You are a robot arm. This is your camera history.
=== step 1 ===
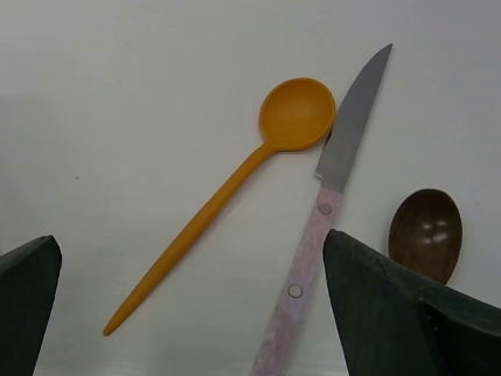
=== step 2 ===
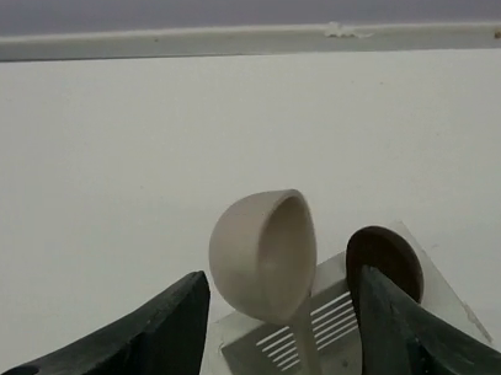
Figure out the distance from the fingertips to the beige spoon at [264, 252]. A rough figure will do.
2 cm
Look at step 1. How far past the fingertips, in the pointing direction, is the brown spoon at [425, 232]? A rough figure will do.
4 cm
